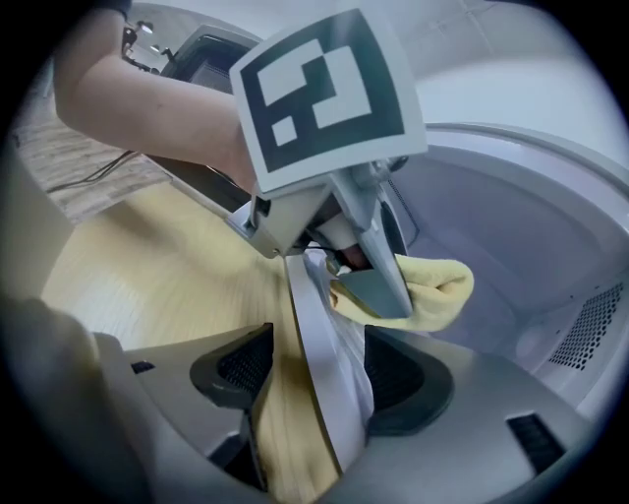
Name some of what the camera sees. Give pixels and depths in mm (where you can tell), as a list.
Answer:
- glass turntable plate [319,334]
- cloth [433,293]: 105 mm

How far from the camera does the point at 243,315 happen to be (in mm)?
121

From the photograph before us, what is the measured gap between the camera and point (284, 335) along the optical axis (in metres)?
0.136

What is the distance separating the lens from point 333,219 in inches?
3.51

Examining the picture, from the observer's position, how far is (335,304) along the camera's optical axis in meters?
0.134

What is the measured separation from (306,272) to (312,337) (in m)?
0.070

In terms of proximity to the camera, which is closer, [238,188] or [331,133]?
[331,133]

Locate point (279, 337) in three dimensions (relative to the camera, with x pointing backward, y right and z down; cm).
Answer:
(-13.0, -3.6, 8.3)

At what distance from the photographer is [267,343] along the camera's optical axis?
0.070m

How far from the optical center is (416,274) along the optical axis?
11.0 cm

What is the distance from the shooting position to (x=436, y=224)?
235 mm

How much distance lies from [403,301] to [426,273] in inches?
1.21

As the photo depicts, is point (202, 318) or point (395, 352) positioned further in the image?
point (202, 318)

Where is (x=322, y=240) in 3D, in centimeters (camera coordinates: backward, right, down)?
(-10.4, 0.4, -0.8)

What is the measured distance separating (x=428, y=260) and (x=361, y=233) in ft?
0.267

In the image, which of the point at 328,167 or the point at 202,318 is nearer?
the point at 328,167

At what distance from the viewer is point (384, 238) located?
0.313 ft

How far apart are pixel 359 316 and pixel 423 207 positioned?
0.222 meters
